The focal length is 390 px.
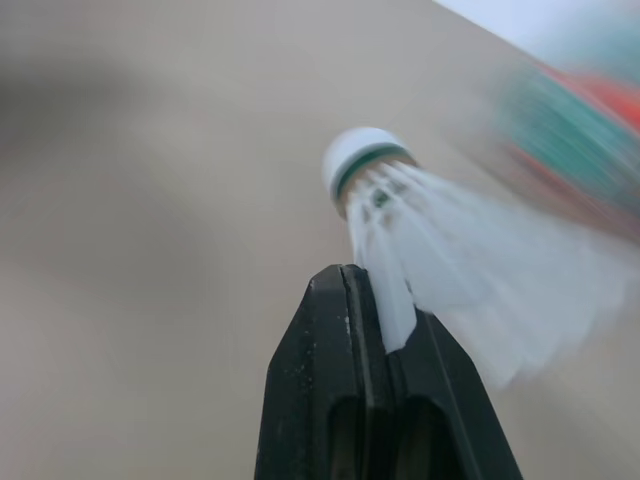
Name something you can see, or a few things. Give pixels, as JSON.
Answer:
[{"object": "shuttlecock", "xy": [440, 241]}]

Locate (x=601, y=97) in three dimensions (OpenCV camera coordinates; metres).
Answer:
(0.192, -0.099, 0.261)

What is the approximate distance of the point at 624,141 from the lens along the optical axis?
0.811ft

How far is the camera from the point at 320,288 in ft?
0.241

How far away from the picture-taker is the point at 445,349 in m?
0.064

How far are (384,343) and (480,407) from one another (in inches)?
0.67

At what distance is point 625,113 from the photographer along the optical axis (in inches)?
9.91

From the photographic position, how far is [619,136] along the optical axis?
0.249 metres

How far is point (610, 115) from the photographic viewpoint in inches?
10.02

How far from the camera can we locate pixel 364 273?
0.079 metres

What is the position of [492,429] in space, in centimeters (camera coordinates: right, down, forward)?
(2.6, 2.8, 5.7)

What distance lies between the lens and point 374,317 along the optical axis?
6.8cm
